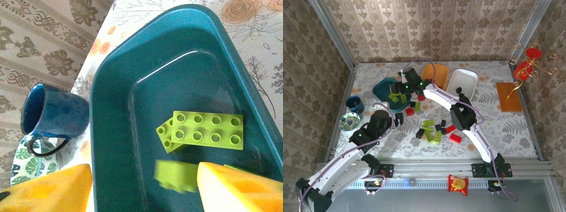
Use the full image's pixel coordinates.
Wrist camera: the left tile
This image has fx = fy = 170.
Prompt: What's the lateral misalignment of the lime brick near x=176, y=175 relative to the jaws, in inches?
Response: right: 1.1 inches

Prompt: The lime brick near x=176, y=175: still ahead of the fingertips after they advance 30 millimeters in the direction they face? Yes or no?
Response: yes

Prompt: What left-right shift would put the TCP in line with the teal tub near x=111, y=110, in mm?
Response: left: 42 millimeters

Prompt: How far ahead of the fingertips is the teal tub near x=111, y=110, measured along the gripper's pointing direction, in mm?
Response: 133 millimeters

